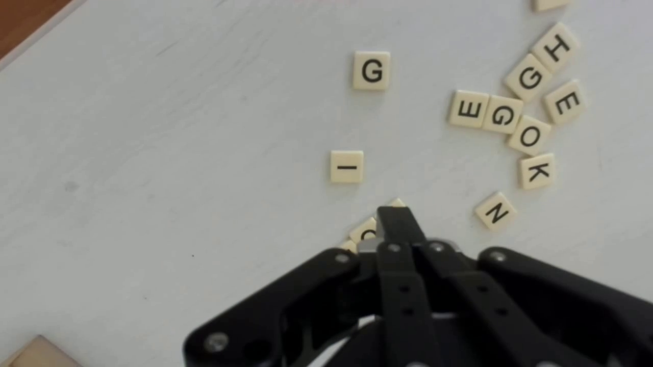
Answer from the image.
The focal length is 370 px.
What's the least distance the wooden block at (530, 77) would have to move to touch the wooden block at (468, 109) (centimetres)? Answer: about 1.1 cm
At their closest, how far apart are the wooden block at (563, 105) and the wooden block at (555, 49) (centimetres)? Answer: about 0.9 cm
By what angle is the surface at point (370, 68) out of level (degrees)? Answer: about 3 deg
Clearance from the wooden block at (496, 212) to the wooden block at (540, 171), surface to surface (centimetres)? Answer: about 1.1 cm
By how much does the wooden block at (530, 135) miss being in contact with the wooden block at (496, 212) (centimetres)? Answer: about 2.6 cm
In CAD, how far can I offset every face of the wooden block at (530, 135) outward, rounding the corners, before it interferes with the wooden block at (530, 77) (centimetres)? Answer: about 0.9 cm
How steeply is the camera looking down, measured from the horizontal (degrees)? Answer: about 70 deg
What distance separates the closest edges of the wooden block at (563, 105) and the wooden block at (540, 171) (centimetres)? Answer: about 1.7 cm
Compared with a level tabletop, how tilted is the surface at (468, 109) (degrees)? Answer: about 1 deg
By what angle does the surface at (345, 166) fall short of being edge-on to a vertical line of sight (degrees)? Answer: about 88 deg
